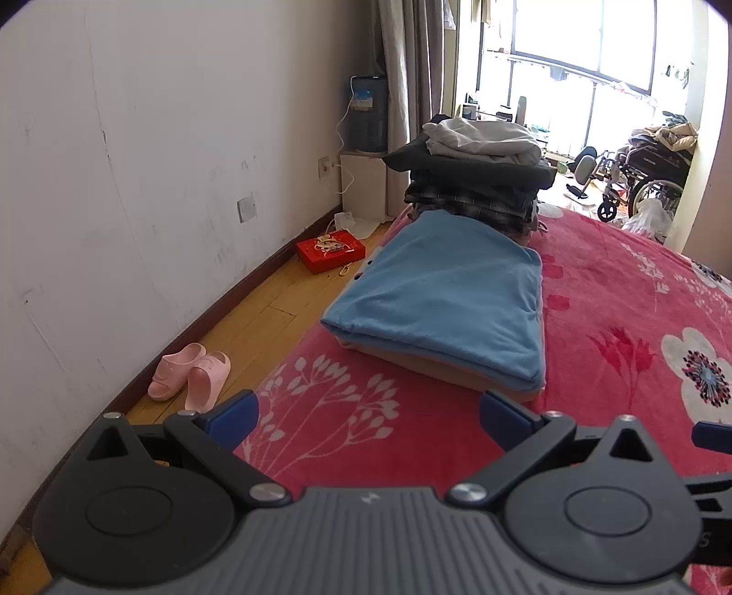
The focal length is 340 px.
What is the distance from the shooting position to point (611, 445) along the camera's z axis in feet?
0.213

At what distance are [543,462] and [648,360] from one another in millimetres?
503

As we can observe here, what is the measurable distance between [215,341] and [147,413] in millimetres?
355

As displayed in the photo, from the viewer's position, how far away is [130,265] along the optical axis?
0.796m

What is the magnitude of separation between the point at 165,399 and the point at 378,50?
178.0 cm

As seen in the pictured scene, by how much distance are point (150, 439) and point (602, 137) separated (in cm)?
361.3

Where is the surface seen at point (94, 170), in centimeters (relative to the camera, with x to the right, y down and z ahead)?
(-70.5, -35.9, 60.1)

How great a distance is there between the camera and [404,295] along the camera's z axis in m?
0.412

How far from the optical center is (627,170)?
5.294 feet

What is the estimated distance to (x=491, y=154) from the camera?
0.524 metres

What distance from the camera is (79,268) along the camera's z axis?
0.641 metres

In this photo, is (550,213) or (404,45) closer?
(550,213)

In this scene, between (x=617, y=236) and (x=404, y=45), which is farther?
(x=404, y=45)

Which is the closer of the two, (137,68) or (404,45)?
(137,68)

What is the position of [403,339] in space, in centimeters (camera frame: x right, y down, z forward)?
(3.7, 3.1, 37.0)

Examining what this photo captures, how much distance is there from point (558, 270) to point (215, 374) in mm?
924

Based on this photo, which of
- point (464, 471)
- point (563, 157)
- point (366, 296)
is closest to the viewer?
point (464, 471)

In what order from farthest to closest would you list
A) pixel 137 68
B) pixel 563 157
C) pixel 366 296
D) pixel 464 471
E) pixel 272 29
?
pixel 563 157 → pixel 272 29 → pixel 137 68 → pixel 366 296 → pixel 464 471

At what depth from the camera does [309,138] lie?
1.356m

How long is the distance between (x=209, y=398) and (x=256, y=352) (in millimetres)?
235

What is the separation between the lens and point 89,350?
2.342 ft

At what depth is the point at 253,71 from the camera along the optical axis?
0.944m

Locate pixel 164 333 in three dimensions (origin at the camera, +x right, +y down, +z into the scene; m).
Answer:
(-0.677, 0.073, 0.970)
